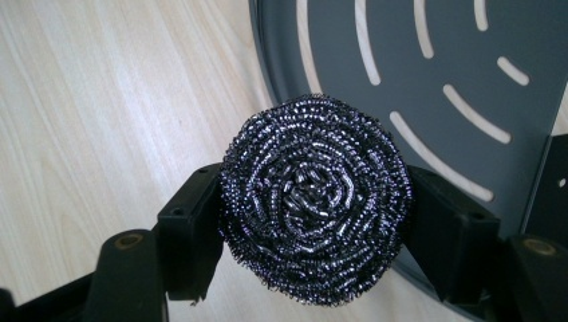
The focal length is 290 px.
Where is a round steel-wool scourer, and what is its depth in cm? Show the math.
Location: (316, 187)
Edges: (276, 289), (351, 107)
Span in pixels = sqrt((351 - 276)^2 + (289 - 107)^2) = 197 px
True span ≈ 5.4 cm
Distance from the camera = focal length * true span / span in pixels = 290 * 5.4 / 197 = 7.9 cm
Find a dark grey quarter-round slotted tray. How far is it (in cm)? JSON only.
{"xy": [523, 36], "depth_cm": 19.5}
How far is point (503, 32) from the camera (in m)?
0.195
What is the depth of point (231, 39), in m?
0.204
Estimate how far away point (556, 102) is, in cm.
19.3
